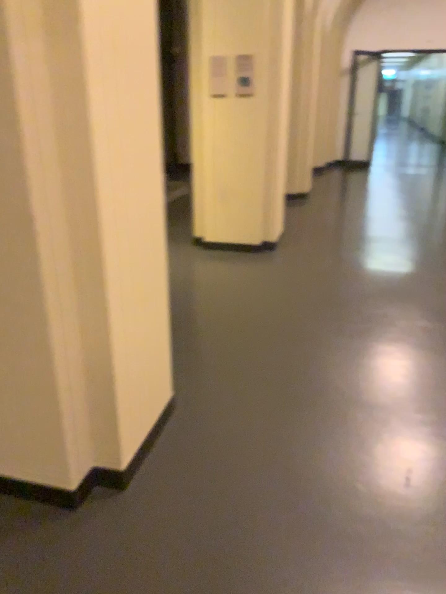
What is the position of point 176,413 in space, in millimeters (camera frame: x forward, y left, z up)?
(2361, 214, -577)

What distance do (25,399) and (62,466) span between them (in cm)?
28

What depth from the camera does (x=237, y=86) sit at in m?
4.30

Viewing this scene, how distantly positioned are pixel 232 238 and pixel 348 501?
319 cm

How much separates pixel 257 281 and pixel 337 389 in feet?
5.38

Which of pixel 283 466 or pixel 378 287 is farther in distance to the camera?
pixel 378 287

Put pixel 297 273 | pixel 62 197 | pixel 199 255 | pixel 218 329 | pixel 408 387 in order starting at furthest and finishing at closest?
pixel 199 255
pixel 297 273
pixel 218 329
pixel 408 387
pixel 62 197

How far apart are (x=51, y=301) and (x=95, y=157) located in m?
0.47

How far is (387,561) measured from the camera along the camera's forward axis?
5.31 feet

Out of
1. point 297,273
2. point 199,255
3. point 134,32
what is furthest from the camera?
point 199,255

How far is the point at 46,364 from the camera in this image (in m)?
1.64

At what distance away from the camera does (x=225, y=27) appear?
13.8 ft

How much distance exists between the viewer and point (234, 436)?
221cm

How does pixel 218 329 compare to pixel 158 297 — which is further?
pixel 218 329

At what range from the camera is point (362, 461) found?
2059mm

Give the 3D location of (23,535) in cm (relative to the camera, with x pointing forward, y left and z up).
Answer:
(170, 67, -83)

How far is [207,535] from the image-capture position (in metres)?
1.71

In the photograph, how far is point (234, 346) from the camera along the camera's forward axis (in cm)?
302

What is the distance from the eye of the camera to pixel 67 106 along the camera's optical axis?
144 cm

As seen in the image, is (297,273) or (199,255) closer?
(297,273)

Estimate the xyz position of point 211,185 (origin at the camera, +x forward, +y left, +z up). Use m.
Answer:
(4.61, 0.10, 0.96)

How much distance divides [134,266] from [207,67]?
295cm

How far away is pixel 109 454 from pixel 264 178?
3.25 metres
